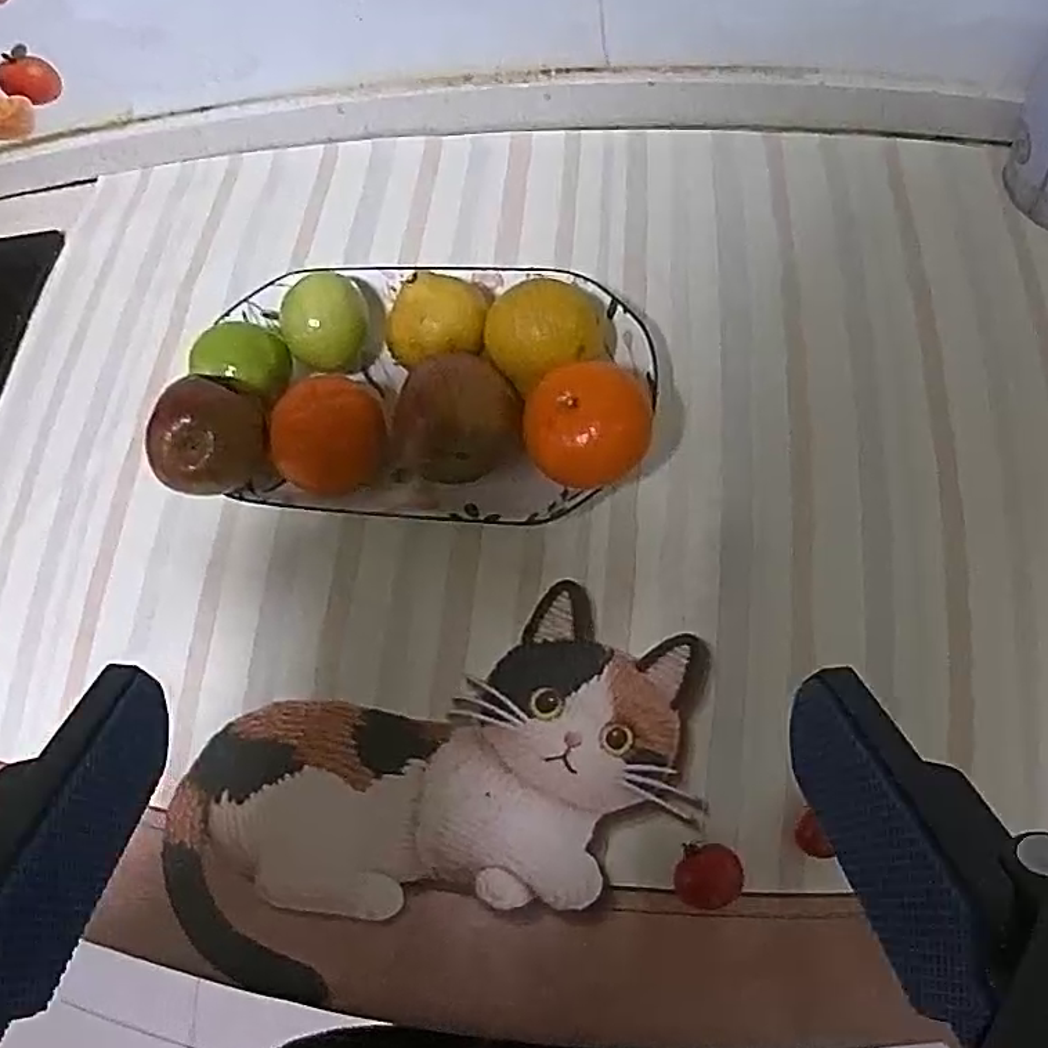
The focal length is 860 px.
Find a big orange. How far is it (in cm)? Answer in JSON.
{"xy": [585, 422], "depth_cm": 39.3}
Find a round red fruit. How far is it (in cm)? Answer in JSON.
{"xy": [707, 878], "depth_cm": 33.4}
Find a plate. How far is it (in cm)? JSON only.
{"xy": [516, 497], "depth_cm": 44.2}
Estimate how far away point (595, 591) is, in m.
0.429
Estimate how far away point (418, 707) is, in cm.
41.9
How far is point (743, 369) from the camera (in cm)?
46.9
